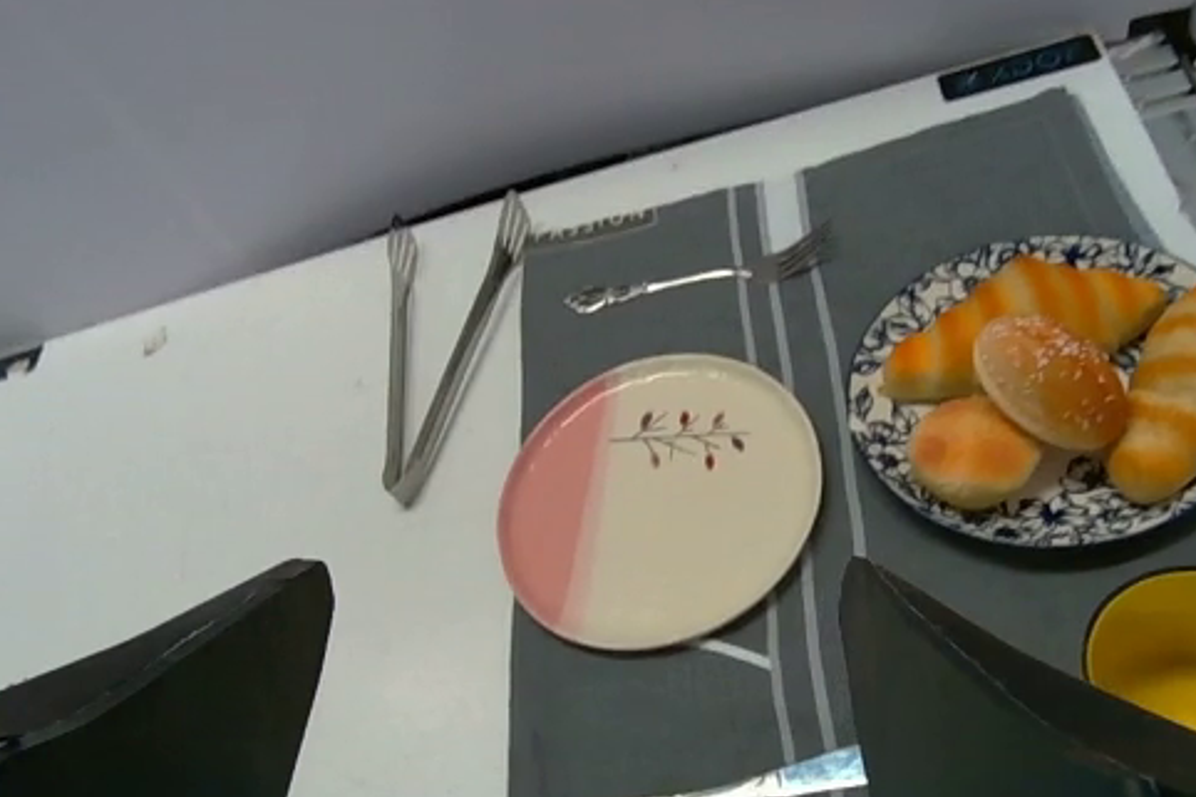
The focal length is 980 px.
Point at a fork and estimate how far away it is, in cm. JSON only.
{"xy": [698, 279], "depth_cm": 69.4}
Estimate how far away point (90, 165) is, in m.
0.819
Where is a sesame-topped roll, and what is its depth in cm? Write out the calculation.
Position in the image: (1050, 378)
Edges: (976, 344), (1125, 423)
Size in pixels = sqrt((1125 - 976)^2 + (423 - 344)^2) = 169 px
Real size ≈ 8.2 cm
Distance = focal length * real size / size in pixels = 980 * 8.2 / 169 = 47.6 cm
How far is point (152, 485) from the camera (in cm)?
79.4
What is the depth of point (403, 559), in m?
0.659
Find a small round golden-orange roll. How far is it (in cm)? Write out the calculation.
Position in the image: (973, 453)
Edges: (924, 420), (1013, 495)
Size in pixels = sqrt((1013 - 924)^2 + (495 - 420)^2) = 116 px
Real size ≈ 6.1 cm
Distance = focal length * real size / size in pixels = 980 * 6.1 / 116 = 51.5 cm
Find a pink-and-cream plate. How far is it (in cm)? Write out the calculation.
Position in the image: (661, 500)
Edges: (498, 534), (822, 469)
Size in pixels = sqrt((822 - 498)^2 + (534 - 469)^2) = 330 px
Real size ≈ 20.9 cm
Distance = focal length * real size / size in pixels = 980 * 20.9 / 330 = 62.1 cm
